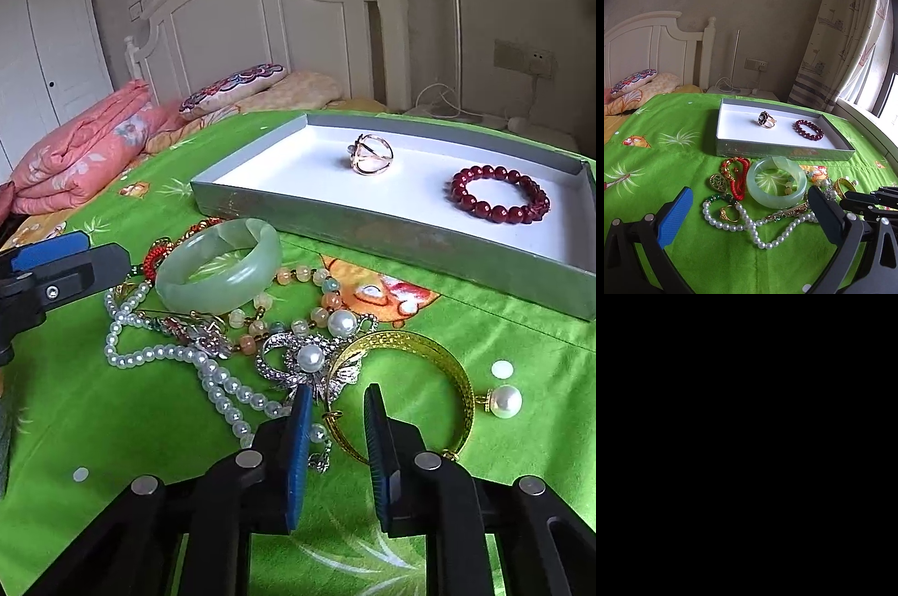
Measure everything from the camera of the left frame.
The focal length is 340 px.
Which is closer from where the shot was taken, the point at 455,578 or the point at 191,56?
the point at 455,578

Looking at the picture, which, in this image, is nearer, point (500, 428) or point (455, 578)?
point (455, 578)

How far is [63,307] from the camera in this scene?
23.0 cm

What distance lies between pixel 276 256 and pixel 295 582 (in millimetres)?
153

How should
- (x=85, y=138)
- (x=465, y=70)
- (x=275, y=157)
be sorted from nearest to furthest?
(x=275, y=157) → (x=465, y=70) → (x=85, y=138)

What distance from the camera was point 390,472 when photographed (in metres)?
0.066

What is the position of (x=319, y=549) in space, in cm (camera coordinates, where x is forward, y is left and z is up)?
(9.4, -0.5, -8.7)

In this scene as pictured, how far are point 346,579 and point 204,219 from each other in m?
0.255

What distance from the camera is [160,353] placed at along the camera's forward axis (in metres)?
0.165

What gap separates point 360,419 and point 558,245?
17.1 cm

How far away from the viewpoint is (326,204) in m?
0.185

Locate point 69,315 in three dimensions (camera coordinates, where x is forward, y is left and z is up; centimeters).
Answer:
(22.0, 17.9, -1.1)

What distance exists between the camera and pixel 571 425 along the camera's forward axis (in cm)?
9.9

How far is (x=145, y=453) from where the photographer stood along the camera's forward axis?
13.3 centimetres

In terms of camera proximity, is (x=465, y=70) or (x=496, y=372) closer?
(x=496, y=372)

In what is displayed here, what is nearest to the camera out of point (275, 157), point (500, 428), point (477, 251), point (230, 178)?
point (500, 428)

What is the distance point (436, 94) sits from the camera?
0.809 meters

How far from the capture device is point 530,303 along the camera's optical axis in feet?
0.482

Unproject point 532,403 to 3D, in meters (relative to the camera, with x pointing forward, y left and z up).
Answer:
(0.112, -0.097, -0.044)

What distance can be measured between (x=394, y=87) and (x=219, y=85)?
1.765ft

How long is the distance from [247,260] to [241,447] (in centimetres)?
8.9

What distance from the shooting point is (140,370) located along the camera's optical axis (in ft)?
0.551

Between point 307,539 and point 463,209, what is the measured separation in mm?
216
